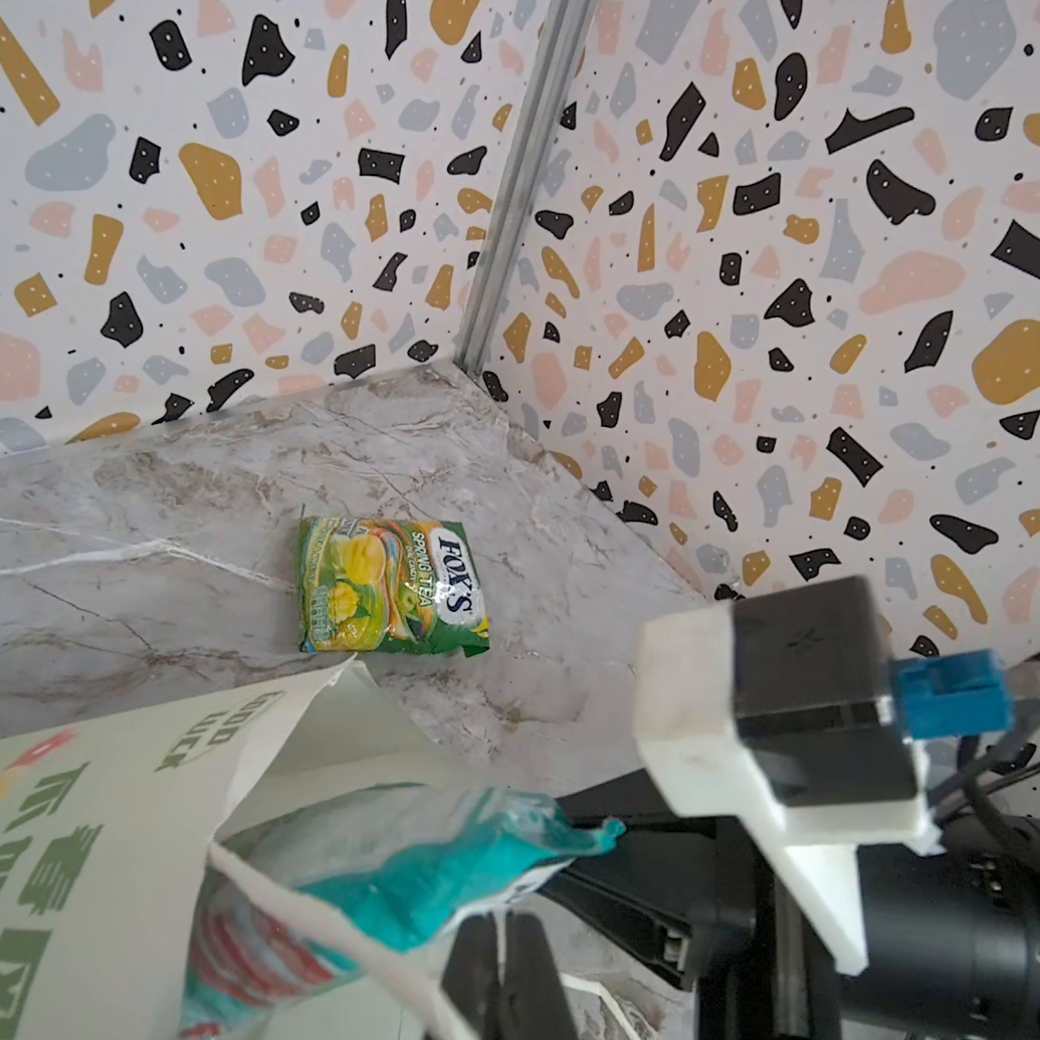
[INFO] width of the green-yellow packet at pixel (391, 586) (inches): 5.5
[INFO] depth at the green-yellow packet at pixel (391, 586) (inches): 20.2
